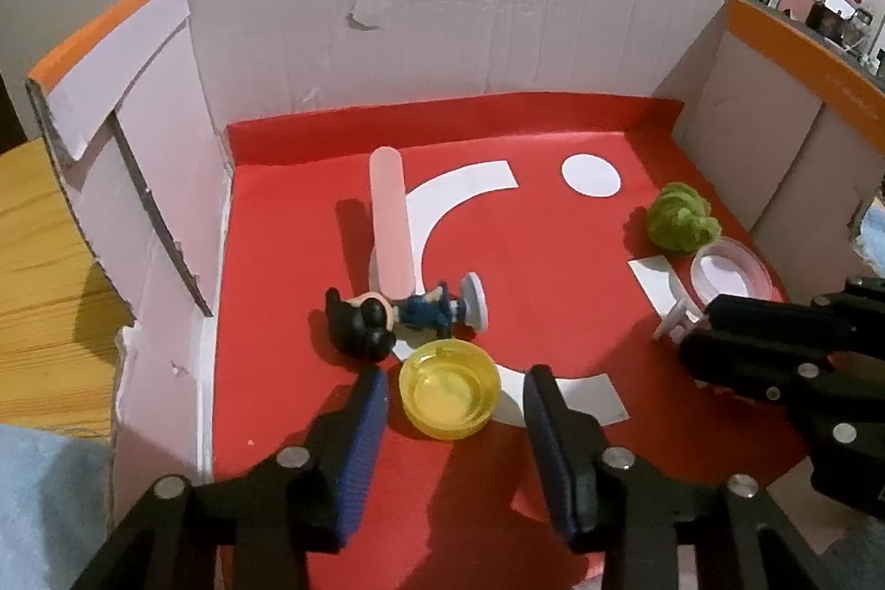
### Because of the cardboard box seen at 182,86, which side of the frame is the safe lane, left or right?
Right.

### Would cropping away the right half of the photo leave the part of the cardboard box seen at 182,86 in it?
Yes.

